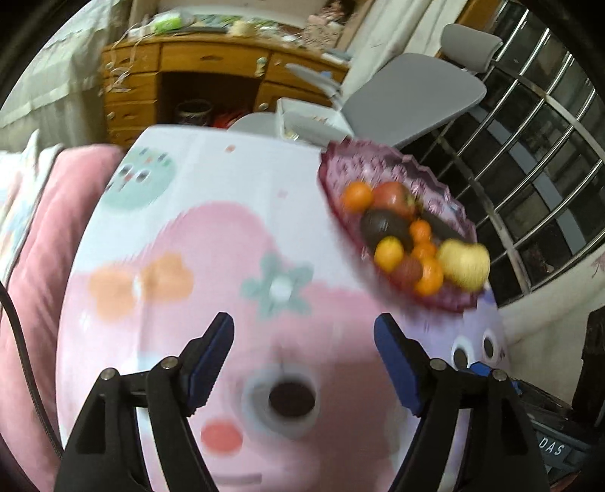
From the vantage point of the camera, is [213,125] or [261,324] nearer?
[261,324]

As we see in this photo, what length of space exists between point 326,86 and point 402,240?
794 millimetres

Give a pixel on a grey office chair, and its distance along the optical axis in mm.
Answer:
[412, 98], 472 mm

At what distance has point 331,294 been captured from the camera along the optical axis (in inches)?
9.35

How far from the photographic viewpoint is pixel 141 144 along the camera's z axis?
256mm

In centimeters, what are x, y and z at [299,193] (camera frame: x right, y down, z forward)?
(-0.2, -8.4, 30.0)

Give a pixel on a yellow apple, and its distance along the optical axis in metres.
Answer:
(463, 267), 0.203 metres

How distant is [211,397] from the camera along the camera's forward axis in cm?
15.2

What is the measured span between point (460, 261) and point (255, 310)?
21.5 cm

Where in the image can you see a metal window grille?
(537,159)

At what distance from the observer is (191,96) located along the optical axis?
1.064 m

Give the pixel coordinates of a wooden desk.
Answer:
(197, 72)

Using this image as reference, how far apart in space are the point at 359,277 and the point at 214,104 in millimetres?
1462

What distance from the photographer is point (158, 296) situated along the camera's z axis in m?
0.177

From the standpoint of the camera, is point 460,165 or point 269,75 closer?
point 460,165

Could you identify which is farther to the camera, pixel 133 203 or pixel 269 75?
pixel 269 75

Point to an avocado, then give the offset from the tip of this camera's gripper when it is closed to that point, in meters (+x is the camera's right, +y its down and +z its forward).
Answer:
(382, 225), offset (0.088, -0.069, 0.111)

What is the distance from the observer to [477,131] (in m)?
0.479

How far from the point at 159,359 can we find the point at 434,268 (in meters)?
0.273

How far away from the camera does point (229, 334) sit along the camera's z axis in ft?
0.337

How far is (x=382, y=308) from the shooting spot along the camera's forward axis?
0.250 meters

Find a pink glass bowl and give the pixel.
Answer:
(333, 189)

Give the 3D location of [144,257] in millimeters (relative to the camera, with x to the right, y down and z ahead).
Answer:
(-152, 0, 188)
